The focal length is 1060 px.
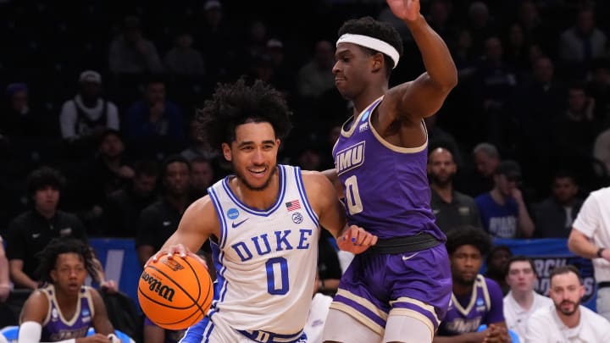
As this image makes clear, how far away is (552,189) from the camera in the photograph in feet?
38.0

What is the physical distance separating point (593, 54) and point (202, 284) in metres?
11.0

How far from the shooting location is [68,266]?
8383mm

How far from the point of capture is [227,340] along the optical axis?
5414 mm

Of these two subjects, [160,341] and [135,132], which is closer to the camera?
[160,341]

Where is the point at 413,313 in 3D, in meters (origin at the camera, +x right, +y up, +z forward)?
(0.54, -0.71, 5.27)

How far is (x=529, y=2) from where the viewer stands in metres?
15.1

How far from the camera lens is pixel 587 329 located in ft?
28.1

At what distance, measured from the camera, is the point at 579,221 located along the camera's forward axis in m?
8.40

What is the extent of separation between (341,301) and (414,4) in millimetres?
1631

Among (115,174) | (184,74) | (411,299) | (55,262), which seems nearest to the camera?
(411,299)

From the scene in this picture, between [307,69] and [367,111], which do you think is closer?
[367,111]

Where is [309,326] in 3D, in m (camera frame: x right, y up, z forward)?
(0.04, -1.22, 8.35)

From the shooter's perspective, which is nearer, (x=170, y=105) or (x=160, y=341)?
(x=160, y=341)

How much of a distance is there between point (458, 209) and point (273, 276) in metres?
4.85

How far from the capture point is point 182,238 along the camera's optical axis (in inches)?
213

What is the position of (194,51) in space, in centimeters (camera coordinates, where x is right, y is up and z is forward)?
(-142, 154, 1362)

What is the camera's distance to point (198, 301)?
5109 mm

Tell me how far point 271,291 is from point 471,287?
11.9 feet

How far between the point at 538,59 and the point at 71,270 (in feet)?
25.6

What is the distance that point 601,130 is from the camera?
13203 mm

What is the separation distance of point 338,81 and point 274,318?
130 centimetres

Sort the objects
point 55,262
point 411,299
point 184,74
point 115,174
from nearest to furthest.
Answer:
point 411,299
point 55,262
point 115,174
point 184,74
